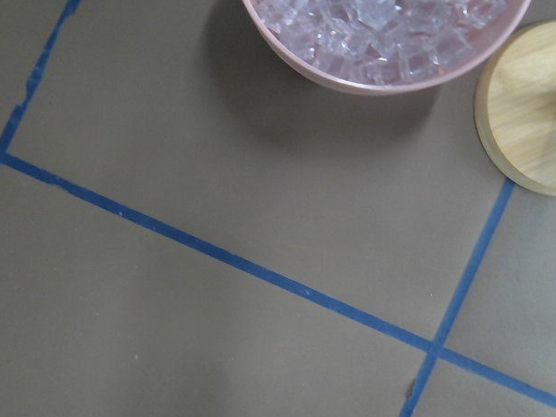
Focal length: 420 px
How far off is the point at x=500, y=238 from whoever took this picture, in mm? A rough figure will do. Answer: 361
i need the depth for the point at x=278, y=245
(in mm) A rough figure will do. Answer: 354
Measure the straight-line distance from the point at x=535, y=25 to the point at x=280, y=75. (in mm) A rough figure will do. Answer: 227
